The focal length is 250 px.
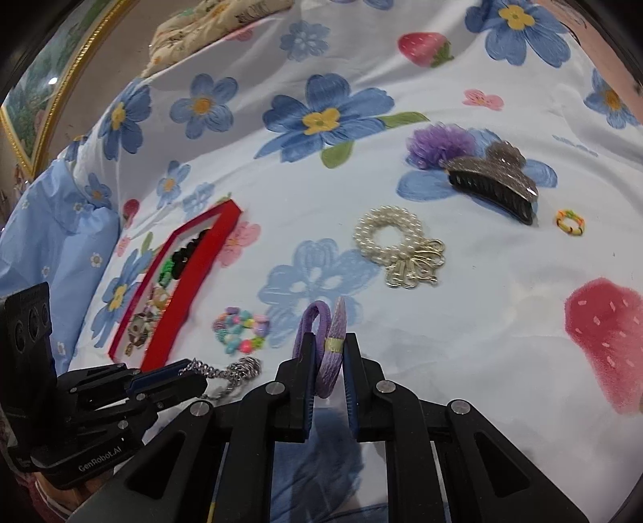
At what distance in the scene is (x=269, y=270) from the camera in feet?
0.801

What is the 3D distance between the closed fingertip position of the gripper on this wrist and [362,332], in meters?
0.040

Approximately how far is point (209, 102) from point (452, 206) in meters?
0.561

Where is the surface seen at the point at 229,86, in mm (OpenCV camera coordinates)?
(-220, -428, 404)

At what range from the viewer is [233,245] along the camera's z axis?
1.020 feet

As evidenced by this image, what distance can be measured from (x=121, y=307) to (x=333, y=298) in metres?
0.501

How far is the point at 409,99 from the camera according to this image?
35.1cm

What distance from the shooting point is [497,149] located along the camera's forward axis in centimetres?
15.9

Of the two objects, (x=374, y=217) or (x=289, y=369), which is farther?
(x=374, y=217)

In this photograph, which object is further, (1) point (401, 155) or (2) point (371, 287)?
(1) point (401, 155)

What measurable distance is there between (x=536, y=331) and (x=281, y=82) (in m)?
0.584

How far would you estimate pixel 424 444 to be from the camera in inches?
2.03

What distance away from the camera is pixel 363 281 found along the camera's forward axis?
190mm

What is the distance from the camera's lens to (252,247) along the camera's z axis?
0.284 meters

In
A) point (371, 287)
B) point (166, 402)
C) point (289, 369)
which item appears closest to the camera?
point (289, 369)

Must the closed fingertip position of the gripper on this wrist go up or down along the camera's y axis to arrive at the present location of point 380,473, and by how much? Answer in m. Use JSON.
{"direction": "down", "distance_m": 0.065}

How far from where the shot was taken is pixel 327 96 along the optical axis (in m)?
0.418

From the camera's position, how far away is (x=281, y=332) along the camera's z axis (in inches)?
7.54

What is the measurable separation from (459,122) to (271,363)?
39.2cm

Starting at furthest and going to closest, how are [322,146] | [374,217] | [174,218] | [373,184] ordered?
1. [174,218]
2. [322,146]
3. [373,184]
4. [374,217]

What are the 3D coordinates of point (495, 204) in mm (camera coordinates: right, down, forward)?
(145, -61, 170)

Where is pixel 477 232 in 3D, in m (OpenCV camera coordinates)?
(0.118, -0.034, 0.166)

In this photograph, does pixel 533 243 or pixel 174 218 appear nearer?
pixel 533 243

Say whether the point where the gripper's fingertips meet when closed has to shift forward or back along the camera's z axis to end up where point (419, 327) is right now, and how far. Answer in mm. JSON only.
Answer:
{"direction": "forward", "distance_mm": 19}

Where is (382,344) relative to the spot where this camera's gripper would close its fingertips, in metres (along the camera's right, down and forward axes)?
(0.034, 0.007, 0.021)

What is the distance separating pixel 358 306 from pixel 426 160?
0.611ft

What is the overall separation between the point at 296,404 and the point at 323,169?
307mm
